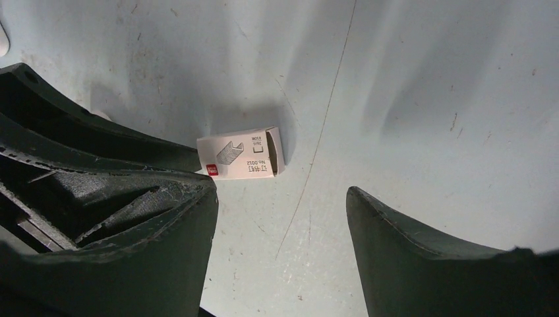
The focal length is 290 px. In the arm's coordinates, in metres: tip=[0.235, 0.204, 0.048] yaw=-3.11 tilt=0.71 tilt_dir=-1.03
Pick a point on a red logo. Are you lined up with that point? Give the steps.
Red logo: pixel (212, 168)
Spot straight below the gripper: (306, 169)
Gap right in the image ≈ -0.062 m
Gap up in the image ≈ -0.001 m
Image right, in the arm's axes = (cos(yaw), sin(yaw)) = (cos(-3.11), sin(-3.11)) = (-1.000, -0.032)
Image up, in the arm's axes = (-sin(yaw), cos(yaw)) = (0.032, -1.000)
Move = gap right · image right + gap up · image up = -0.062 · (-1.000, -0.032) + (-0.001) · (0.032, -1.000) = (0.062, 0.003) m
New position = tip + move = (0.235, 0.204) + (0.062, 0.003) = (0.297, 0.207) m
Distance to move = √(0.062² + 0.003²) = 0.062 m
Lined up (within 0.02 m)? 0.062 ≥ 0.02, so no
